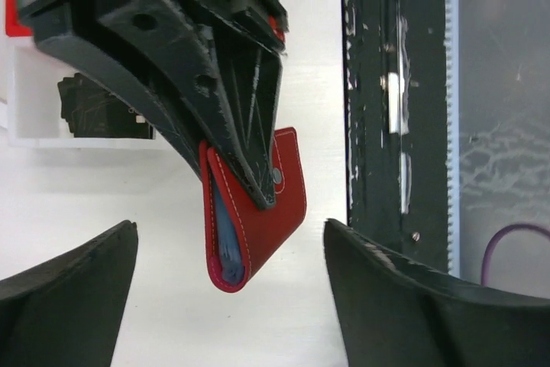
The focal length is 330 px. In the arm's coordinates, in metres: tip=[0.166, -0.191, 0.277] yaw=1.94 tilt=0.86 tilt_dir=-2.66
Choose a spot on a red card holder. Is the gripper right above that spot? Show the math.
Red card holder: at (265, 227)
Going straight down, the gripper lands at: (231, 223)
Gap right in the image ≈ 0.015 m
Gap up in the image ≈ -0.005 m
Image right, in the arm's axes = (cos(yaw), sin(yaw)) = (cos(1.94), sin(1.94)) = (-0.361, 0.933)
Image up, in the arm's axes = (-sin(yaw), cos(yaw)) = (-0.933, -0.361)
Move = gap right × image right + gap up × image up = 0.015 × (-0.361, 0.933) + (-0.005) × (-0.933, -0.361) = (-0.001, 0.016) m
Goal = tip + move = (0.166, -0.191) + (-0.001, 0.016) = (0.165, -0.175) m
Distance to move = √((-0.001)² + 0.016²) = 0.016 m
Lined up (within 0.02 m)? 0.016 < 0.02, so yes
